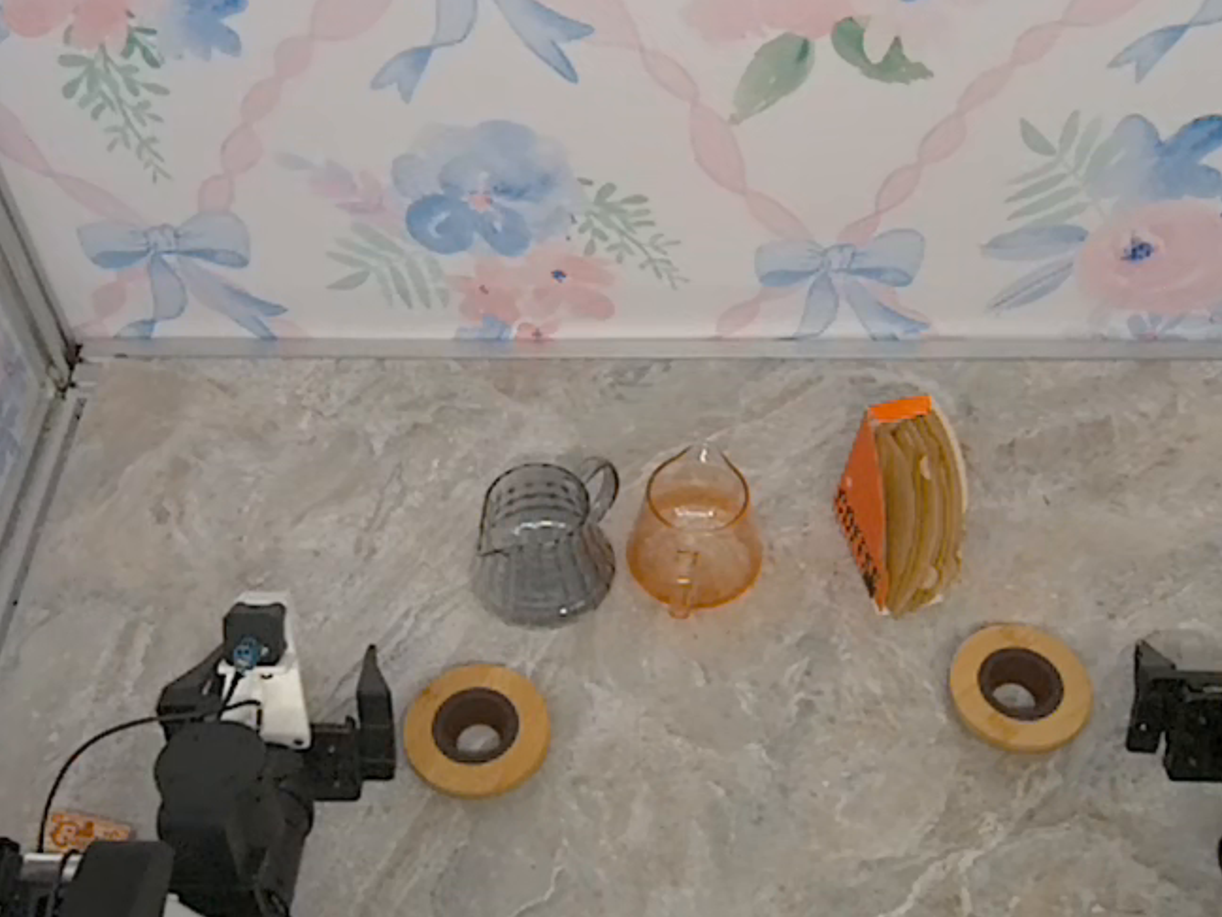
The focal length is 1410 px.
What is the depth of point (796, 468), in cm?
116.8
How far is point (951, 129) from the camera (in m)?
1.122
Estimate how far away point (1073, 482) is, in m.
1.160
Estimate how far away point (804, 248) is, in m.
1.215
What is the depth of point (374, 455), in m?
1.174
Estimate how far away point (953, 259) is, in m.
1.226
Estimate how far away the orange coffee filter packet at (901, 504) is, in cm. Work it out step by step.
Opposite edges: (901, 393), (901, 616)
True size ≈ 16.8 cm
Size in the image = 616 − 393 = 223 px
Depth = focal length × true size ÷ size in the image = 1410 × 16.8 ÷ 223 = 106.2 cm
